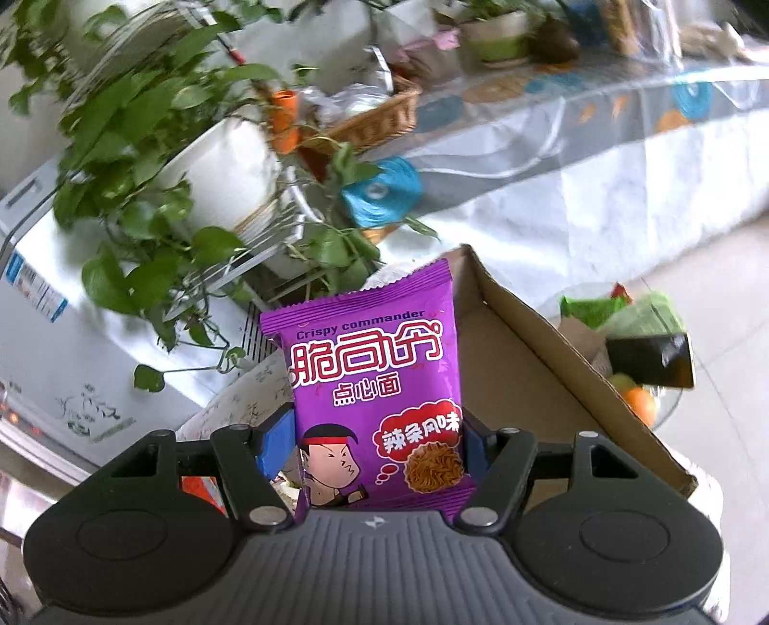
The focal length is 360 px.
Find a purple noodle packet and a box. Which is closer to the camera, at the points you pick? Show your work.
Purple noodle packet: pixel (372, 363), depth: about 12.2 cm
Box: pixel (524, 378), depth: about 29.6 cm
Compare the depths: 12.2 < 29.6
Answer: purple noodle packet
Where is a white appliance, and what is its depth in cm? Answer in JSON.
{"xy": [73, 408], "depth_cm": 48.1}
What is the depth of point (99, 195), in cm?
26.2
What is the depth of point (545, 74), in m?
0.420
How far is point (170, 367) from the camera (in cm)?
47.6
